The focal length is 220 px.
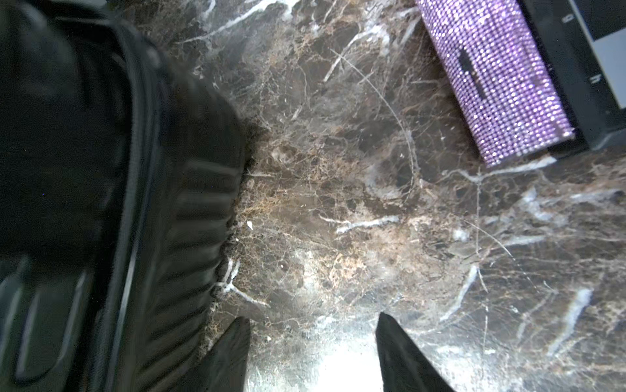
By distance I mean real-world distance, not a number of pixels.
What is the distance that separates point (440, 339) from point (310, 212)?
0.407 ft

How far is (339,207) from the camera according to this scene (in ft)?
0.580

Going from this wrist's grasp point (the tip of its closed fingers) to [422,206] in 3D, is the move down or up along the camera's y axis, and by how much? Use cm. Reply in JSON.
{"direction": "up", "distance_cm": 4.7}

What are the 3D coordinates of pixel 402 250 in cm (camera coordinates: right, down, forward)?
(6.7, 3.4, 15.9)

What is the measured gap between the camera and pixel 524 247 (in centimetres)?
13.5

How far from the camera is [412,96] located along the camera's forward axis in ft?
0.526

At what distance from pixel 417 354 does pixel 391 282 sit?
3.72 inches

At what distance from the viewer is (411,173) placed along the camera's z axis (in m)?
0.159

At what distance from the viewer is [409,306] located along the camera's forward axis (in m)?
0.156

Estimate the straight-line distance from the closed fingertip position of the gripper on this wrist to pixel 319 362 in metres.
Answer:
0.109

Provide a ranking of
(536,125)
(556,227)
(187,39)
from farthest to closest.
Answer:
(187,39) > (556,227) > (536,125)

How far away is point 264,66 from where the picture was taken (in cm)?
20.8

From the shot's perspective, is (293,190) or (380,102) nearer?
(380,102)

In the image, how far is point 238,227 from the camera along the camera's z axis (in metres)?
0.211

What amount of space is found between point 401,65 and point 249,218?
0.172 meters

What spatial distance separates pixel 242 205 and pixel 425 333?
0.579 feet

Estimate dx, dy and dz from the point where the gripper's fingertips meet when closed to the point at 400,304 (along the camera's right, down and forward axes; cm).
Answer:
(6.5, 1.9, 6.3)

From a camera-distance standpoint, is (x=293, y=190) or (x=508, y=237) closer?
(x=508, y=237)

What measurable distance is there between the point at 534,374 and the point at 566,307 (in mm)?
42

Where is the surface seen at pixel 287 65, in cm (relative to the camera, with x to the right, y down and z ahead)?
(-2.1, -11.4, 19.9)

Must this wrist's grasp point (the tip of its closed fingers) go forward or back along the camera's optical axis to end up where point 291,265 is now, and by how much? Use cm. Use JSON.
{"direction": "forward", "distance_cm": 9.5}

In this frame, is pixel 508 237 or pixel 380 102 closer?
pixel 508 237

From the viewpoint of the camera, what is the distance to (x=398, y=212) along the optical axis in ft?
0.529

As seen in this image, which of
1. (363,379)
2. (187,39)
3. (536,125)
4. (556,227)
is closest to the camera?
(536,125)

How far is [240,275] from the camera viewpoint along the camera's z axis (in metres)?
0.208

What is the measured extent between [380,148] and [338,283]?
10.4 cm

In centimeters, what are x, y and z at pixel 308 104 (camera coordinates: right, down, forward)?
(-0.1, -7.7, 19.0)
